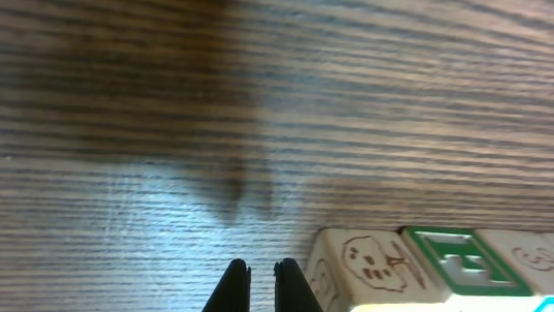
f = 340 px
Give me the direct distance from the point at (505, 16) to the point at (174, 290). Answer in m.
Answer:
0.129 metres.
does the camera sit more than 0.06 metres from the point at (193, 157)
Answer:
Yes.
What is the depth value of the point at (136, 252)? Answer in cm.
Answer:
10.4 centimetres.
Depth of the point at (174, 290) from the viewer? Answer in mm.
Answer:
116 millimetres.
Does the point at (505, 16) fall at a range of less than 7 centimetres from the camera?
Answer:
No.
